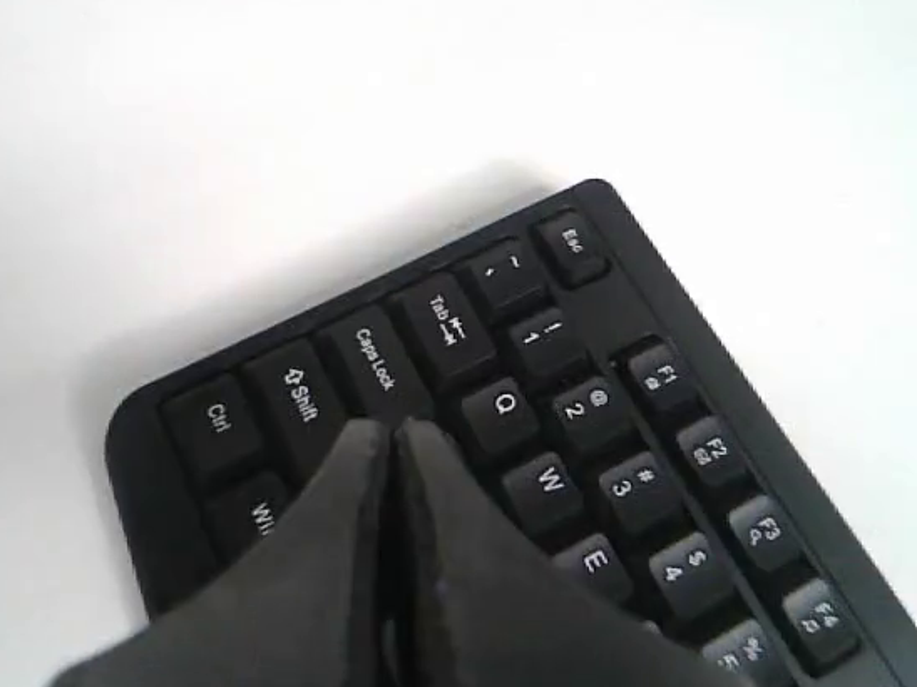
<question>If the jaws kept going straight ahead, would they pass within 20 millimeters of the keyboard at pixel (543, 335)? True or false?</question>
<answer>False</answer>
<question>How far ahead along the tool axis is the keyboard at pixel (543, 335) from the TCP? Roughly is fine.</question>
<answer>8 centimeters</answer>
